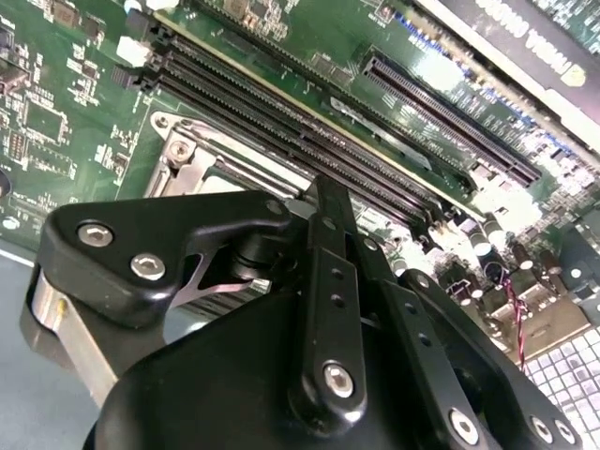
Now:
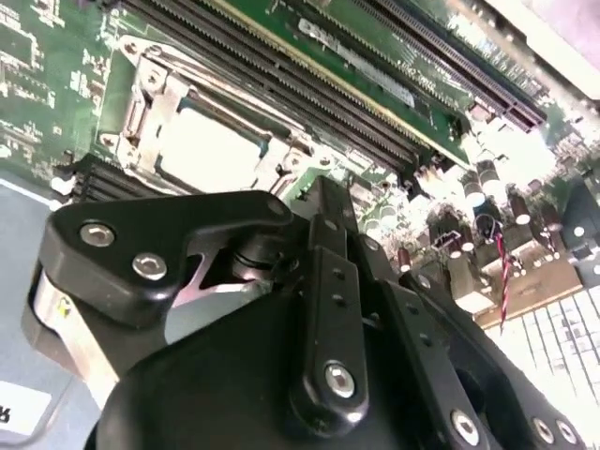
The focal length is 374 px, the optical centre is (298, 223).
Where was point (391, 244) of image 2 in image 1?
hidden
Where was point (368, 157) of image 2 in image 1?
[382, 215]
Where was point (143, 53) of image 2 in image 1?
[173, 127]
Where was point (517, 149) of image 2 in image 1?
[516, 202]
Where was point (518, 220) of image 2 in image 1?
[522, 266]
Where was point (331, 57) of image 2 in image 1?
[359, 129]
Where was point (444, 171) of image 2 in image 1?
[457, 224]
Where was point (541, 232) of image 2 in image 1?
[542, 276]
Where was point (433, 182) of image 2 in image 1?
[447, 235]
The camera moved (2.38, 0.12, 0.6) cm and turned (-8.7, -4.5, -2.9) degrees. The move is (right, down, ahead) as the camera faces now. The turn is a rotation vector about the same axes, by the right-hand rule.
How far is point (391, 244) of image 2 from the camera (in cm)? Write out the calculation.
Match in image 1: hidden, so can't triangulate
Depth by eye: about 21.1 cm
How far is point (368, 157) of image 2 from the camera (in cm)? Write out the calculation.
Match in image 1: (382, 215)
Lens distortion: small
Corrected for the turn = (382, 215) rotated by (8.7, 4.5, 2.9) degrees = (417, 162)
Disparity in x = 417 - 368 = 49 px
Pixels from centre = 417 - 298 = 119 px
Depth = (focal length * move right - pixels from centre * move ahead) / disparity = (374 * 2.38 - 119 * 0.6) / 49 = (890.12 - 71.4) / 49 = 818.72 / 49 = 16.7 cm
